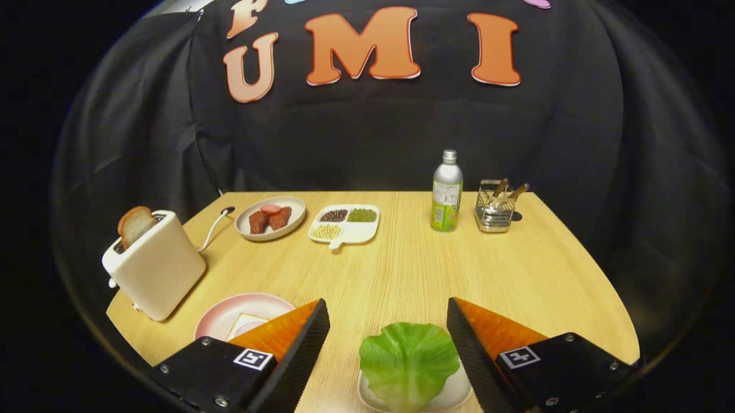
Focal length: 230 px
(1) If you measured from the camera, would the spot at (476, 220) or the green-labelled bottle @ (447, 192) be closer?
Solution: the green-labelled bottle @ (447, 192)
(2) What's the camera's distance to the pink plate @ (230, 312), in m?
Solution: 0.297 meters from the camera.
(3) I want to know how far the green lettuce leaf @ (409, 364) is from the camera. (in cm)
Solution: The depth is 20.7 centimeters.
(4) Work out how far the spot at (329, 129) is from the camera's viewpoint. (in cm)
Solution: 76.2 centimeters.
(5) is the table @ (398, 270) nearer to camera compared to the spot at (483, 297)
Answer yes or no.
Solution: No
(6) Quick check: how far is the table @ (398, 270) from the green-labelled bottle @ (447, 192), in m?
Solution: Roughly 0.195 meters in a straight line.
